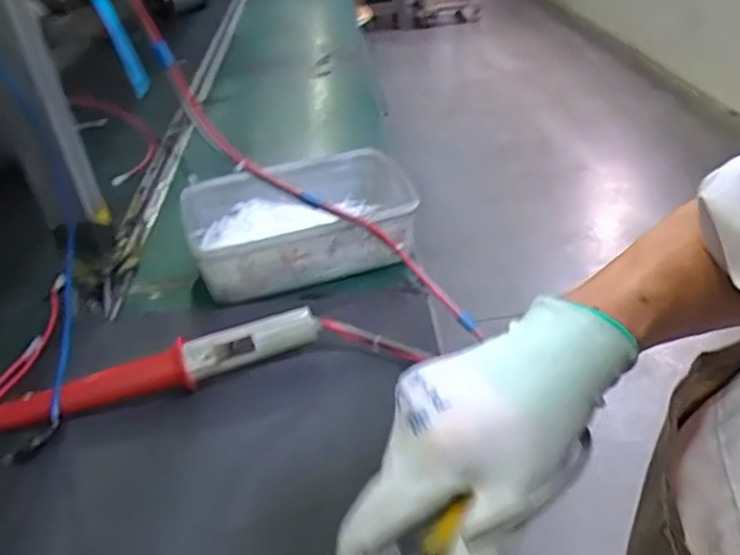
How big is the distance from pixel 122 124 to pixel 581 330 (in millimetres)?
955

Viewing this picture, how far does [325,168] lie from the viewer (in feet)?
2.33

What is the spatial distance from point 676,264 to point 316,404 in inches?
10.93

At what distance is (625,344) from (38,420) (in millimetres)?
420

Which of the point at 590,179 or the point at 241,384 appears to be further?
the point at 590,179

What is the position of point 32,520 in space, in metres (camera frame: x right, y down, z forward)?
(-0.226, 0.162, 0.431)

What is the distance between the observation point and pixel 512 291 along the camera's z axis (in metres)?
2.13

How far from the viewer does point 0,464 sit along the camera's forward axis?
46.9 cm

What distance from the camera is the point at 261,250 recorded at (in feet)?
1.90

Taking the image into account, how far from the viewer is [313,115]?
137.2 cm

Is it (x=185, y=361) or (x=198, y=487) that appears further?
(x=185, y=361)

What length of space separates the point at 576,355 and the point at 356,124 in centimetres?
129.8

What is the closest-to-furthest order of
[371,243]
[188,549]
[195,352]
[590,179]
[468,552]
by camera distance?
[468,552], [188,549], [195,352], [371,243], [590,179]

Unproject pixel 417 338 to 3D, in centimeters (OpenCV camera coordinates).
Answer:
(4.5, 5.7, 60.6)

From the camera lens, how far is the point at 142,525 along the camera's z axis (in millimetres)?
421

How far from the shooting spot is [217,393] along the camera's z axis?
1.675 ft

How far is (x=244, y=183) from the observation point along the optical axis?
70.1cm

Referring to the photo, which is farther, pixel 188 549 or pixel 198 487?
pixel 198 487

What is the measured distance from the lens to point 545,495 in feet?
0.89

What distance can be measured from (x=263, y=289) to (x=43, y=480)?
0.788ft

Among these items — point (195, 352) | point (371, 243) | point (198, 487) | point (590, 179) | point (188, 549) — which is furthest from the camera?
point (590, 179)

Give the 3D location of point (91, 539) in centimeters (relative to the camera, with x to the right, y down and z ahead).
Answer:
(-18.0, 17.0, 41.8)

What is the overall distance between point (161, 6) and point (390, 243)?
1.61 meters
